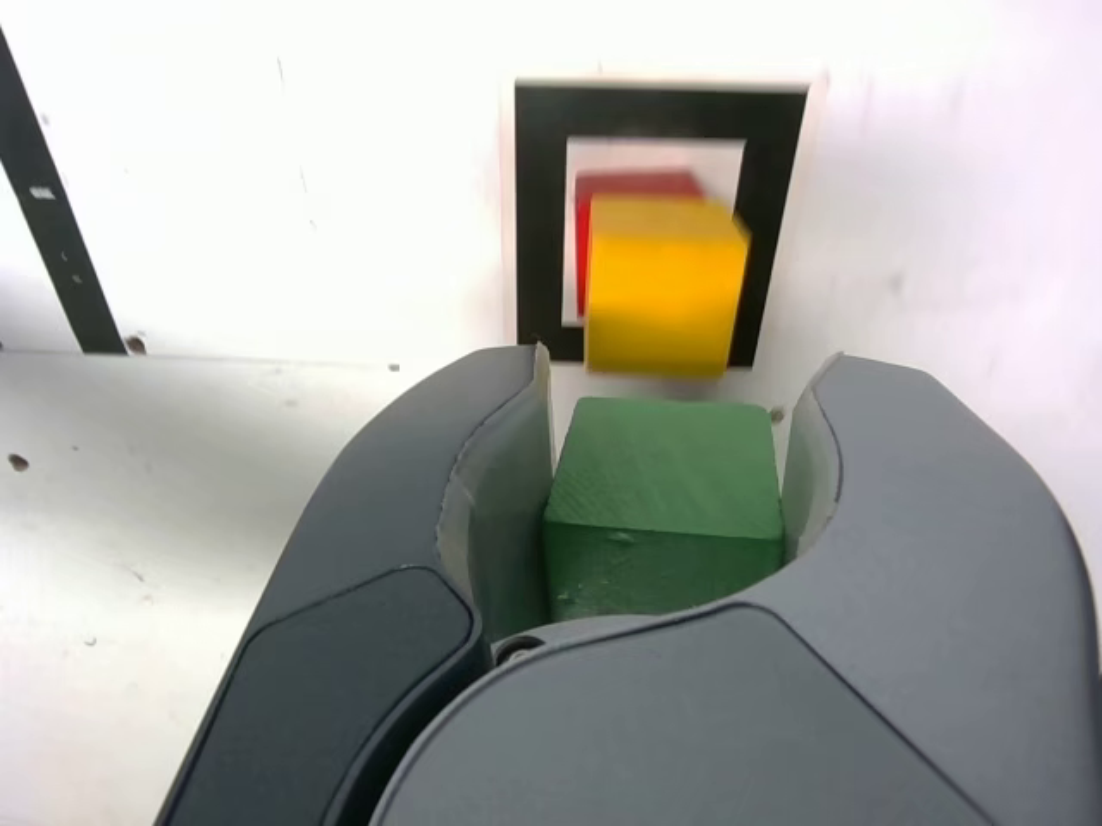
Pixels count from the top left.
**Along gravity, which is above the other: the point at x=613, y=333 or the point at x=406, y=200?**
point at x=613, y=333

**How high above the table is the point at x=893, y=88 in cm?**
0.0

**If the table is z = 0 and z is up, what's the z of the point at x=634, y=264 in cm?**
8.0

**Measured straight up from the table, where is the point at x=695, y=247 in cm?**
7.9

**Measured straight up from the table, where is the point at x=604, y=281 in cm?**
8.0

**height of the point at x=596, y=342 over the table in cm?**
8.0

